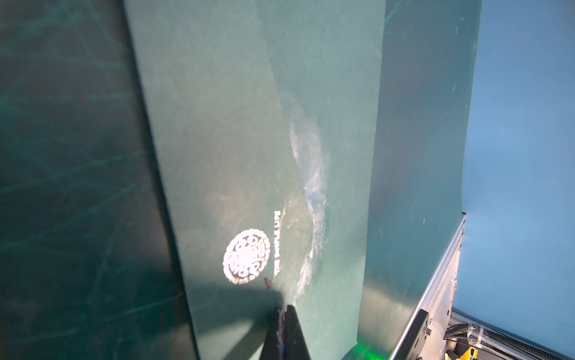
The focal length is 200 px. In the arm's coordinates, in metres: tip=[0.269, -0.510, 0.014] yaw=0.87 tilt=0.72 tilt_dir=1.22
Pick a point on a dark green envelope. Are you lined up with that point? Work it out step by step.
Dark green envelope: pixel (260, 75)
Spot straight below the gripper: (280, 301)
Offset right in the image ≈ -0.012 m
Offset up in the image ≈ 0.090 m
Image right, in the arm's axes = (cos(yaw), sin(yaw)) = (cos(0.87), sin(0.87)) = (0.645, 0.764)
Image up, in the arm's axes = (-sin(yaw), cos(yaw)) = (-0.764, 0.645)
Move = offset right * image right + offset up * image up = -0.012 * (0.645, 0.764) + 0.090 * (-0.764, 0.645) = (-0.076, 0.049) m
Target = tip + move = (0.269, -0.510) + (-0.076, 0.049) = (0.193, -0.461) m
Length of the move = sqrt((-0.076)^2 + 0.049^2) = 0.090 m
Lined up (within 0.02 m)? 0.090 >= 0.02, so no
